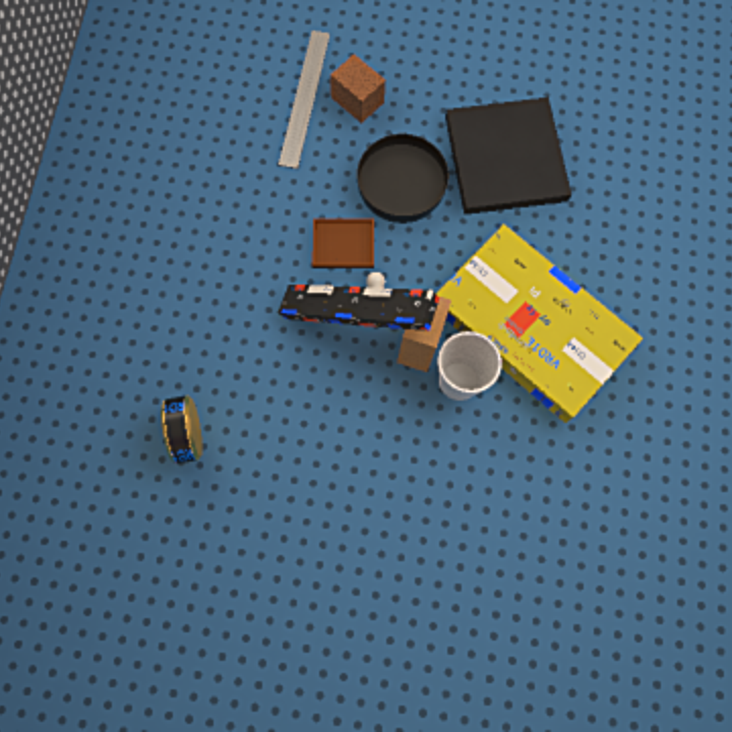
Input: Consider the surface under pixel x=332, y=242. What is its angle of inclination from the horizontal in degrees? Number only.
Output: 0
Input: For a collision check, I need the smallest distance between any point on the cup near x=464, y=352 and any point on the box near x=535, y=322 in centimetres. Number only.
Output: 2.1
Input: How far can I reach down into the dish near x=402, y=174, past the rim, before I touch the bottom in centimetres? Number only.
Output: 2.4
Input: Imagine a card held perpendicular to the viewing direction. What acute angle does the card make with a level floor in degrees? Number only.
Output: 16
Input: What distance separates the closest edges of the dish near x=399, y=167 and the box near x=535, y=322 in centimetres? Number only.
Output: 9.2
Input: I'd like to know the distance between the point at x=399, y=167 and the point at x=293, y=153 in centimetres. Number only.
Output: 15.8
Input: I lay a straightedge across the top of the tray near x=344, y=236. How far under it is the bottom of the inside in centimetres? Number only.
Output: 0.8
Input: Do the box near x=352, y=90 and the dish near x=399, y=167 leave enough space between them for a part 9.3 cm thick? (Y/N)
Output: N
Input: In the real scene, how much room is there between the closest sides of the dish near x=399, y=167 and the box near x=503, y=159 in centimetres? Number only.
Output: 1.6
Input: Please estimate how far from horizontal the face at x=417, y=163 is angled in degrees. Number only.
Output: 1
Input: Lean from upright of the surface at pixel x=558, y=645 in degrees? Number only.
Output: 90
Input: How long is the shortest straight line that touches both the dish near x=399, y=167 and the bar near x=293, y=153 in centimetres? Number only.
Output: 9.0
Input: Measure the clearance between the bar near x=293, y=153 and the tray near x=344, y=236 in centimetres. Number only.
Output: 8.9
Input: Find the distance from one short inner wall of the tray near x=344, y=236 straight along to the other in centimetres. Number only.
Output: 8.1
